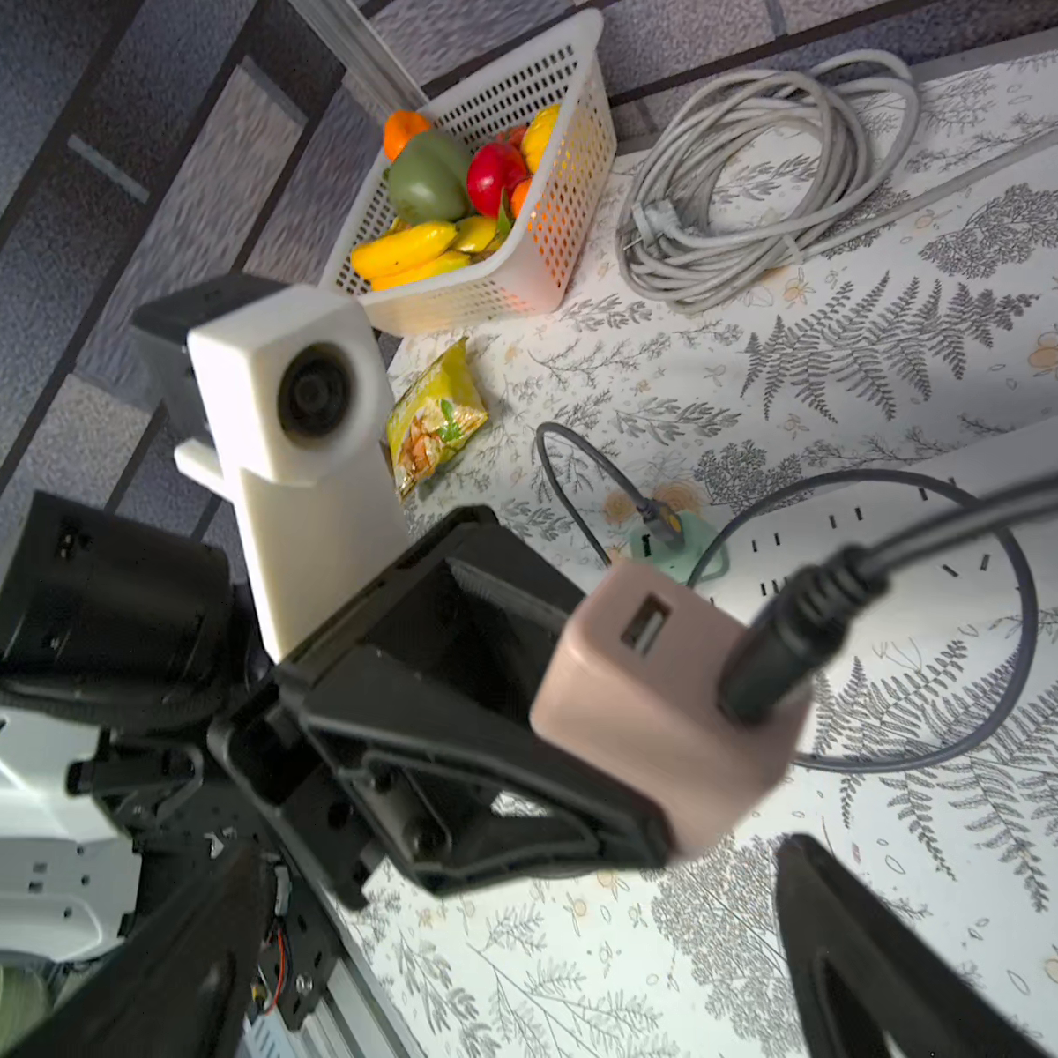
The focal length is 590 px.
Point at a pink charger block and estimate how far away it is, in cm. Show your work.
Position in the image: (625, 703)
Edges: (610, 775), (739, 623)
Size in pixels = √((739 - 610)² + (775 - 623)²) = 199 px
Actual size ≈ 3.4 cm
Depth = focal length · actual size / size in pixels = 590 · 3.4 / 199 = 10.1 cm
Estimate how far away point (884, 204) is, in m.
0.399
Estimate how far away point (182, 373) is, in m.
0.129
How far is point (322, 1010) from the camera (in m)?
0.459
